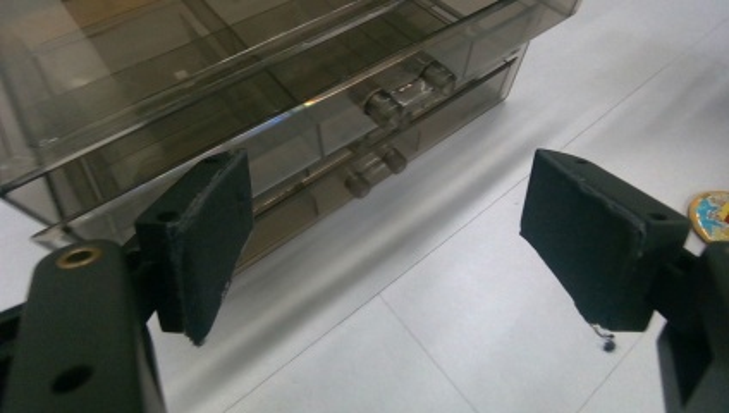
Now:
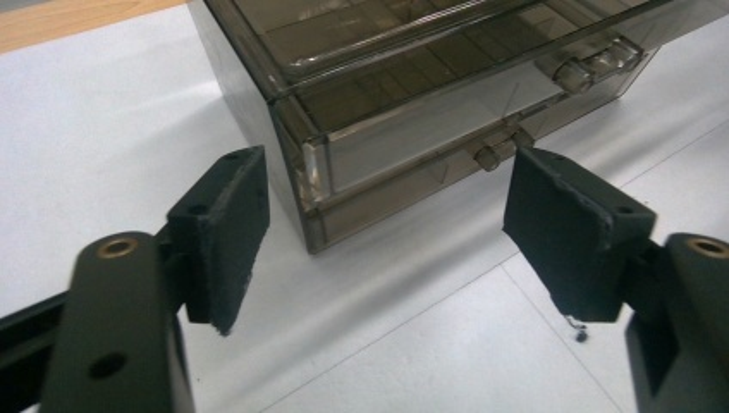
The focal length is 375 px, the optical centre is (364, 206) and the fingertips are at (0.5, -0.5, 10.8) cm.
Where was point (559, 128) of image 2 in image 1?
[443, 139]
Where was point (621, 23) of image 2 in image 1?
[433, 44]
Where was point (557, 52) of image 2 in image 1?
[365, 85]
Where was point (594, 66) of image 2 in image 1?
[406, 95]
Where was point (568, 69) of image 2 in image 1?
[378, 102]
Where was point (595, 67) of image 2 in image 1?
[407, 97]
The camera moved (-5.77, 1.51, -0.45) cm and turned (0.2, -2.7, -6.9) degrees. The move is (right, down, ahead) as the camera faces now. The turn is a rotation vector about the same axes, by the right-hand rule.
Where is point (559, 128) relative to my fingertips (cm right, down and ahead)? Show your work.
In image 1: (443, 139)
Lens distortion: small
Without the rotation = (443, 139) rotated by (-0.2, 2.7, 6.9) degrees = (469, 151)
Shift in x = 469 − 559 = -90 px
Pixels from centre = 469 − 364 = 105 px
Depth = (focal length × move right − pixels from centre × move ahead) / shift = (375 × (-5.77) − 105 × (-0.45)) / (-90) = (-2163.75 − (-47.25)) / (-90) = -2116.5 / (-90) = 23.5 cm
Right of the camera = (x − centre x) × depth / focal length = (559 − 364) × 23.5 / 375 = 12.2 cm
Down from the camera = (y − centre y) × depth / focal length = (128 − 206) × 23.5 / 375 = -4.9 cm
Offset = (right, down, depth) − fingertips = (12.2, -4.9, 23.5) − (0.5, -0.5, 10.8) = (11.7, -4.4, 12.7) cm
Would closing now pinch that exact spot? no
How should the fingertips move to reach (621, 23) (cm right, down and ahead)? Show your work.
In image 1: (433, 44)
Lens distortion: small
Without the rotation = (433, 44) rotated by (-0.2, 2.7, 6.9) degrees = (470, 54)
Shift in x = 470 − 621 = -151 px
Pixels from centre = 470 − 364 = 106 px
Depth = (focal length × move right − pixels from centre × move ahead) / shift = (375 × (-5.77) − 106 × (-0.45)) / (-151) = (-2163.75 − (-47.7)) / (-151) = -2116.05 / (-151) = 14.0 cm
Right of the camera = (x − centre x) × depth / focal length = (621 − 364) × 14.0 / 375 = 9.6 cm
Down from the camera = (y − centre y) × depth / focal length = (23 − 206) × 14.0 / 375 = -6.8 cm
Offset = (right, down, depth) − fingertips = (9.6, -6.8, 14.0) − (0.5, -0.5, 10.8) = (9.1, -6.3, 3.2) cm
Would closing now pinch that exact spot? no
